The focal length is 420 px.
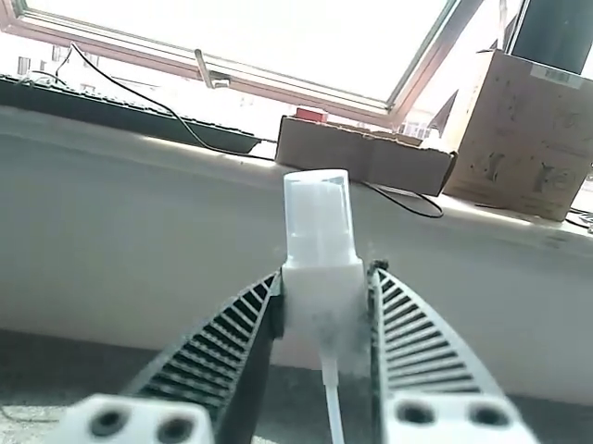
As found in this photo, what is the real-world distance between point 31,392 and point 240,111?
65.0 cm

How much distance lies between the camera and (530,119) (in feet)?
1.747

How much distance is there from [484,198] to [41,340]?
580mm

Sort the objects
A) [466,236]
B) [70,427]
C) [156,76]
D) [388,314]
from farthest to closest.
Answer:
[156,76]
[466,236]
[388,314]
[70,427]

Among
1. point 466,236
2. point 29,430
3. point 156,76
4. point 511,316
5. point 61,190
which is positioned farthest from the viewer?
point 156,76

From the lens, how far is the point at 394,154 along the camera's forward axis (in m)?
0.435

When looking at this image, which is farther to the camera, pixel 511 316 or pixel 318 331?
pixel 511 316

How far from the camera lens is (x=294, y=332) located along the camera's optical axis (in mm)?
130

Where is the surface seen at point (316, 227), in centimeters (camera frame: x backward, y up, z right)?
(-12.9, -0.2, 0.6)

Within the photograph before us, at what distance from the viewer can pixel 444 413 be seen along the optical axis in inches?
2.94

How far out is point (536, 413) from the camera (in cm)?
59.7

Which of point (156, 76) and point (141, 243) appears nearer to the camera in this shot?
point (141, 243)

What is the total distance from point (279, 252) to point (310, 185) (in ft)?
1.246

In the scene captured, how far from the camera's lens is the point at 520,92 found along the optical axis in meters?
0.518

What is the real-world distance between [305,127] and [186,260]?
0.208 m

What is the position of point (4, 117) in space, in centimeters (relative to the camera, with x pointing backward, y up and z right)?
(-39.9, 10.0, -27.9)

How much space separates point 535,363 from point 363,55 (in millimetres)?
643

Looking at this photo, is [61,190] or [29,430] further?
[61,190]

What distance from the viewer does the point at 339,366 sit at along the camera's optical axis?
0.129 meters

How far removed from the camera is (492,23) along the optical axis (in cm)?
72.0

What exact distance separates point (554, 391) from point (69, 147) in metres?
0.734

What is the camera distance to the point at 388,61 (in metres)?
0.893

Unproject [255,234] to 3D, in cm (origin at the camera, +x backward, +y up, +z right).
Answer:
(-49.3, -1.5, -4.9)
